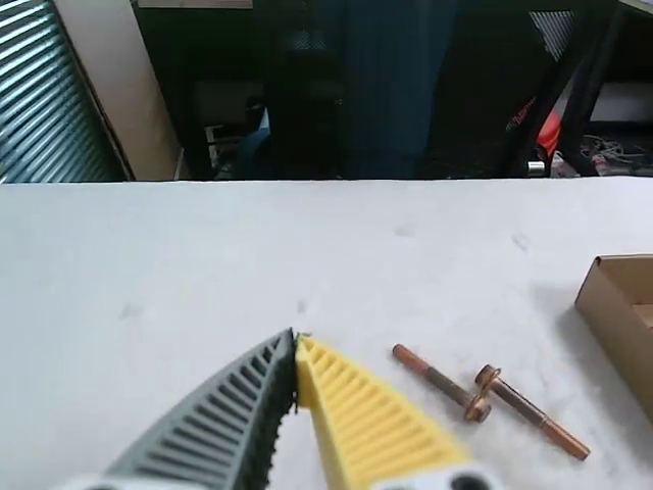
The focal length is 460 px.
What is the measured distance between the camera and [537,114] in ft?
2.211

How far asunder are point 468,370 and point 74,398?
27.9 centimetres

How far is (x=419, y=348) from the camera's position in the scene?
334mm

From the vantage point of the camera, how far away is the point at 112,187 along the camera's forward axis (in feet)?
1.775

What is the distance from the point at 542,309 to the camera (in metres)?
0.362

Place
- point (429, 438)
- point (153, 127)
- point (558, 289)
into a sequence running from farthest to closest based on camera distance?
point (153, 127) > point (558, 289) > point (429, 438)

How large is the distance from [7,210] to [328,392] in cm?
55.7

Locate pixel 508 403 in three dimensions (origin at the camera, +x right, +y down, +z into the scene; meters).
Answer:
(0.114, 0.100, 0.293)

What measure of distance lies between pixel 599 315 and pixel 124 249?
418 millimetres

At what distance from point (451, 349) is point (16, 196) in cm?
51.5

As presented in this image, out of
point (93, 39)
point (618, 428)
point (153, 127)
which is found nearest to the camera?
point (618, 428)

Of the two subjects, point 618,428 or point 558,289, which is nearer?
point 618,428

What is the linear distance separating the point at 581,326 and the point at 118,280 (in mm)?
390

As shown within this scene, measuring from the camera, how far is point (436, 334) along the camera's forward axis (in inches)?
13.56

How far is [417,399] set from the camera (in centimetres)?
30.1

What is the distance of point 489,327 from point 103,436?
281mm

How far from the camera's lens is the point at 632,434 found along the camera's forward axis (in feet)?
0.915

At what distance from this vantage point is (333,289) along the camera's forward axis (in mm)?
390

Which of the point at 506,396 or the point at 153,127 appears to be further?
the point at 153,127

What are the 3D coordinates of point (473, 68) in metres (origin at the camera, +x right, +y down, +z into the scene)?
(0.185, -0.226, 0.588)

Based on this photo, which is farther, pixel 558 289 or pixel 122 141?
pixel 122 141

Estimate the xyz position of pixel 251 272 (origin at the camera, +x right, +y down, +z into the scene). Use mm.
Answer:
(-69, 23, 414)

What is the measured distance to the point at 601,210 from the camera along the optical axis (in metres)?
0.475
